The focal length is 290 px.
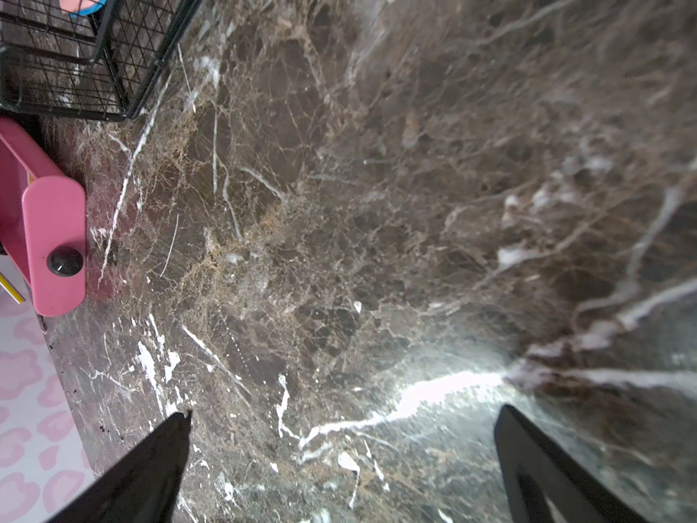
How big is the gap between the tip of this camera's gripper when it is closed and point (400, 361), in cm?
5.1

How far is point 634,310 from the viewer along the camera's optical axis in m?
0.094

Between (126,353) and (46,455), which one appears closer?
(126,353)

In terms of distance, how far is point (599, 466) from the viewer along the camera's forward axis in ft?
0.349

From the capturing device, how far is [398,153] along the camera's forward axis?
0.119 metres

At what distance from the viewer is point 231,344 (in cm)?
20.5

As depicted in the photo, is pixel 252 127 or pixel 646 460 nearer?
pixel 646 460

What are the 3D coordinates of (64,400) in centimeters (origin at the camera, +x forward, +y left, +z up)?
(57.9, 61.0, -27.8)

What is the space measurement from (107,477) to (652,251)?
15.0 centimetres

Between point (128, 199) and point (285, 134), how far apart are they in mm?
192

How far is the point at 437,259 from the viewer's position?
11.9 cm

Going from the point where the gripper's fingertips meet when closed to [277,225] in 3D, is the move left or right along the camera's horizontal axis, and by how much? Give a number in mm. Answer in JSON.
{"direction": "left", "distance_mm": 37}

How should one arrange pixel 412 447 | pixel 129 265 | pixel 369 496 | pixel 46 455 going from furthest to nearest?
pixel 46 455 → pixel 129 265 → pixel 369 496 → pixel 412 447

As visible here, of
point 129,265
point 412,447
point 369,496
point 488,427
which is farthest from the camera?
point 129,265

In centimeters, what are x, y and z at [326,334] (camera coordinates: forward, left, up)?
(15.7, 1.2, -3.6)

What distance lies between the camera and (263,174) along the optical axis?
0.157 meters

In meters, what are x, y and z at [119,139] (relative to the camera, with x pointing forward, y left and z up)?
(0.233, 0.194, 0.096)

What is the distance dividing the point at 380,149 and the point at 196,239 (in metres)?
0.149

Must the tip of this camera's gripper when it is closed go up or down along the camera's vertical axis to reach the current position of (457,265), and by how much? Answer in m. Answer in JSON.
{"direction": "up", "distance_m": 0.050}

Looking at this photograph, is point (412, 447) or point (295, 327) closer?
point (412, 447)

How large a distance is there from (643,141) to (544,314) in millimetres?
52

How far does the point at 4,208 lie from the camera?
356 millimetres

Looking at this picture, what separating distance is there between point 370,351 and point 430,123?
0.096 metres

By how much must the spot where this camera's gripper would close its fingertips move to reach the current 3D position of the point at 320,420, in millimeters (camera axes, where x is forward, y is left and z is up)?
(78, 15, -37)

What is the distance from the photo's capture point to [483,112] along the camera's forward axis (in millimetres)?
102

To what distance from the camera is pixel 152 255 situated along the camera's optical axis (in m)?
0.241

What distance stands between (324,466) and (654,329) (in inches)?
6.60
